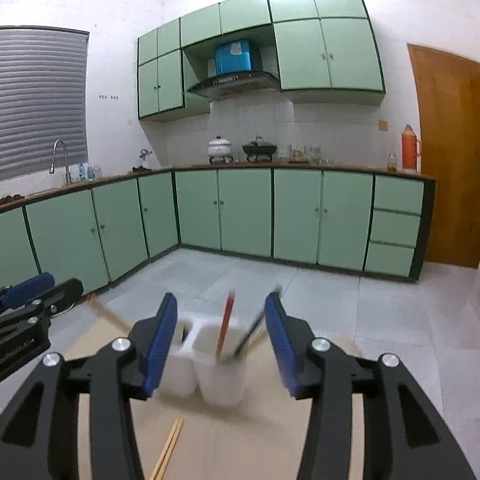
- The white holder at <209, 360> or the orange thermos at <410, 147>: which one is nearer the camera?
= white holder
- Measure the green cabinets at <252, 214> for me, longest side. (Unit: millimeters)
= 691
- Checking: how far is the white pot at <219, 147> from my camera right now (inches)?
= 80.5
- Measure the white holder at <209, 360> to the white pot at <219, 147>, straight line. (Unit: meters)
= 2.028
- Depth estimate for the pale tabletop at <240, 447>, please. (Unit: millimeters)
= 236
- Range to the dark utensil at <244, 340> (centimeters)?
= 25.6
